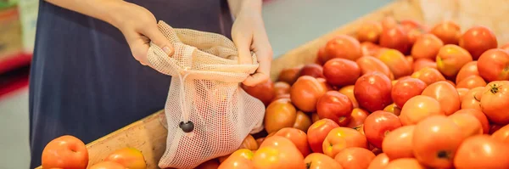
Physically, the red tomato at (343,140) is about 6.3 cm in length.
